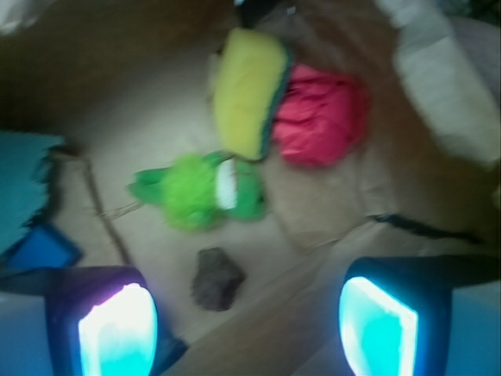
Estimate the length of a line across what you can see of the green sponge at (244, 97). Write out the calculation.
Physical size ~ 6.3 cm
Opposite edges: (228, 151), (265, 33)
Size in the image = sqrt((265 - 228)**2 + (151 - 33)**2) = 124 px
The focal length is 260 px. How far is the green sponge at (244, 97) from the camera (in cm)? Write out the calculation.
Depth = focal length * physical size / size in the image = 260 * 6.3 / 124 = 13.2 cm
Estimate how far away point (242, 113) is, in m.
0.135
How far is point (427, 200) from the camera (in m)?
0.120
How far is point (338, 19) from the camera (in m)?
0.117
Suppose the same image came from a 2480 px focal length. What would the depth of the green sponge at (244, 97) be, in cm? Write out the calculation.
Depth = focal length * physical size / size in the image = 2480 * 6.3 / 124 = 126.0 cm
